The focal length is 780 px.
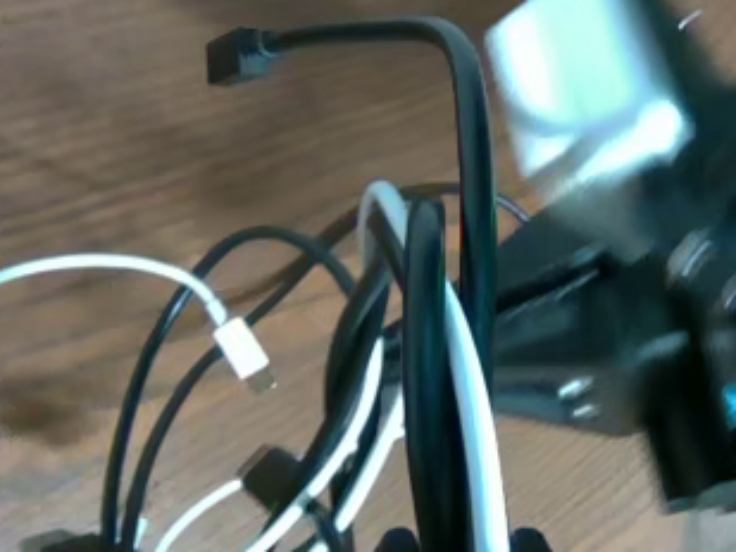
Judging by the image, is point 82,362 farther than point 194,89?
No

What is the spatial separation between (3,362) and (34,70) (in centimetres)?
10.9

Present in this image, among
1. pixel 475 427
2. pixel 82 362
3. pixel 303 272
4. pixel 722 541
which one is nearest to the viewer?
pixel 475 427

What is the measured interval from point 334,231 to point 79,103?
0.368 ft

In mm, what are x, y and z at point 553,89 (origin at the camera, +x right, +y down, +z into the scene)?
(32, -32, 130)

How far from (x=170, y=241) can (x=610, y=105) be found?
0.739ft

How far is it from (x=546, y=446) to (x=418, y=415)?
319 mm

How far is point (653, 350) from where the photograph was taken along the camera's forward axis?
0.168m

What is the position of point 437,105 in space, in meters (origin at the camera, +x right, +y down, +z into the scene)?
(0.036, -0.086, 0.393)

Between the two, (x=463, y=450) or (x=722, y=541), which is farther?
(x=722, y=541)

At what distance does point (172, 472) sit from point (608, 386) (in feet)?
0.598

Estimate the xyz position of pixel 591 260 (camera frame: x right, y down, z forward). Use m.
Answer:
(0.053, -0.004, 0.176)

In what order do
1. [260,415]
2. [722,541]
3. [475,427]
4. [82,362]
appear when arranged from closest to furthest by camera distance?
[475,427], [82,362], [260,415], [722,541]

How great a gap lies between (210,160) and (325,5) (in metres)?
0.101

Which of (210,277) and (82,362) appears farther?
(210,277)

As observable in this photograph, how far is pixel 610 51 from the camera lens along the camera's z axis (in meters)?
0.125

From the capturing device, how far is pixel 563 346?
17.4 centimetres

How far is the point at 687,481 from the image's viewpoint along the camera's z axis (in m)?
0.185

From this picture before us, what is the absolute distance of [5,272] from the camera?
28.5 cm

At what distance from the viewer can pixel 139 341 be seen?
30.3 cm

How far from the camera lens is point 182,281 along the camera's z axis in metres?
0.309

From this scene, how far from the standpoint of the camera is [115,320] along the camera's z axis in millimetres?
300

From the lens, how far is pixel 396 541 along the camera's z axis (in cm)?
8.7
